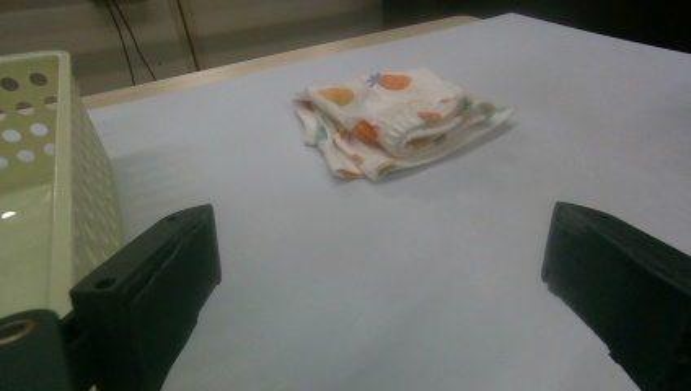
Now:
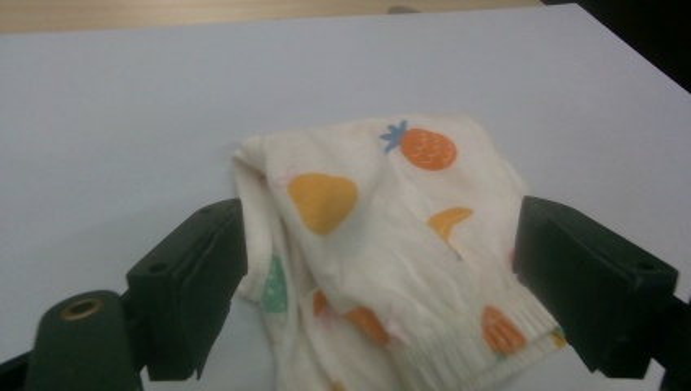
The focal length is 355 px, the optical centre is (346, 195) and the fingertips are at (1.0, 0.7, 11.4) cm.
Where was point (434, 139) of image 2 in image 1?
[397, 77]
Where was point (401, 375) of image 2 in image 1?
[383, 143]
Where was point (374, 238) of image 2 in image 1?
[366, 108]
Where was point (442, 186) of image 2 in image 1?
[405, 94]
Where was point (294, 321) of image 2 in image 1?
[331, 141]
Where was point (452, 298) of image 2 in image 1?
[402, 111]
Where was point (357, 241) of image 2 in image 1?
[357, 109]
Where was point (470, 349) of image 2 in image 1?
[410, 120]
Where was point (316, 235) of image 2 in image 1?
[335, 104]
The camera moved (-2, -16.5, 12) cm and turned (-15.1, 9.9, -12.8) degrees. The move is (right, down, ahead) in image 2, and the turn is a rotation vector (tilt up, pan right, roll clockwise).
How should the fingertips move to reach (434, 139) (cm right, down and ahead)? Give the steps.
Same point in image 1: (397, 77)
Lens distortion: small
With the camera's turn undone = (397, 77) rotated by (15.1, -9.9, 12.8) degrees = (377, -26)
Disparity in y = -26 - 139 = -165 px
Pixels from centre = -26 - 195 = -221 px
Depth = (focal length × move down - pixels from centre × move ahead) / disparity = (355 × (-16.5) - (-221) × 12) / (-165) = (-5857.5 - (-2652)) / (-165) = -3205.5 / (-165) = 19.4 cm
Right of the camera = (x - centre x) × depth / focal length = (434 - 346) × 19.4 / 355 = 4.8 cm
Down from the camera = (y - centre y) × depth / focal length = (139 - 195) × 19.4 / 355 = -3.1 cm
From the fingertips = (right, down, depth) - fingertips = (4.8, -3.1, 19.4) - (1.0, 0.7, 11.4) = (3.8, -3.8, 8.0) cm
Would the fingertips close on that exact spot? no
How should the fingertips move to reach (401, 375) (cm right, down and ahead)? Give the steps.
Same point in image 1: (383, 143)
Lens distortion: small
With the camera's turn undone = (383, 143) rotated by (15.1, -9.9, 12.8) degrees = (344, 46)
Disparity in y = 46 - 375 = -329 px
Pixels from centre = 46 - 195 = -149 px
Depth = (focal length × move down - pixels from centre × move ahead) / disparity = (355 × (-16.5) - (-149) × 12) / (-329) = (-5857.5 - (-1788)) / (-329) = -4069.5 / (-329) = 12.4 cm
Right of the camera = (x - centre x) × depth / focal length = (401 - 346) × 12.4 / 355 = 1.9 cm
Down from the camera = (y - centre y) × depth / focal length = (375 - 195) × 12.4 / 355 = 6.3 cm
From the fingertips = (right, down, depth) - fingertips = (1.9, 6.3, 12.4) - (1.0, 0.7, 11.4) = (0.9, 5.6, 1.0) cm
Would the fingertips close on that exact spot? no
